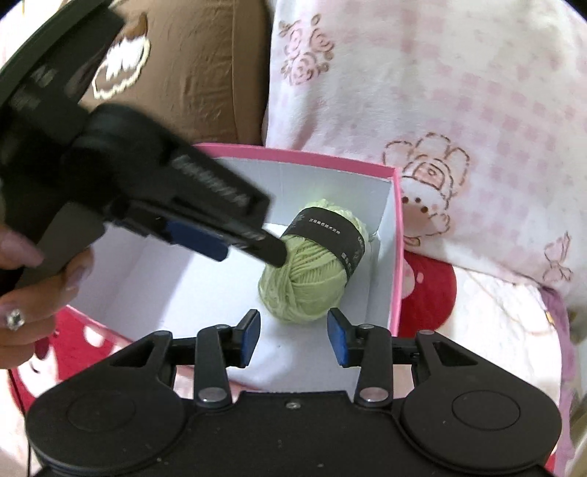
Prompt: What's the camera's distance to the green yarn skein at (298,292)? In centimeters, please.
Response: 21.6 cm

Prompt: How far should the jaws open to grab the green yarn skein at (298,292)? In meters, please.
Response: 0.070 m

